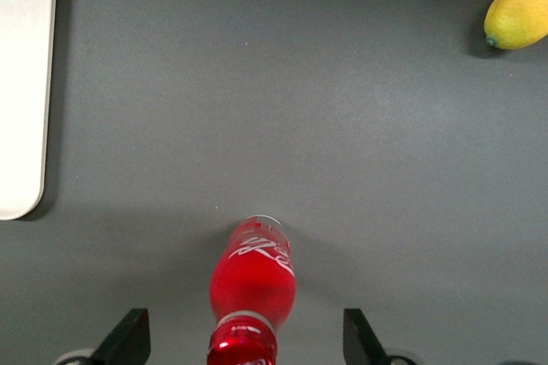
Q: What would it take, sideways and vertically, for the arm to point at the tray at (9, 99)? A rough figure will do. Tell me briefly.
A: You'd go 208 millimetres to the left and 118 millimetres up.
Q: sideways offset the bottle at (253, 282) vs gripper
A rough figure will do. Tell me briefly.
A: For the bottle at (253, 282): 4 millimetres to the right.
Q: In gripper-forward terms, how far away is the bottle at (253, 282) from the tips? A rough figure will do. Tell me briefly.
A: The bottle at (253, 282) is 23 millimetres ahead.
Q: How far does the camera sit from the tray at (9, 99)? A rough figure will do. Tell me briefly.
A: Roughly 292 millimetres from the viewpoint.
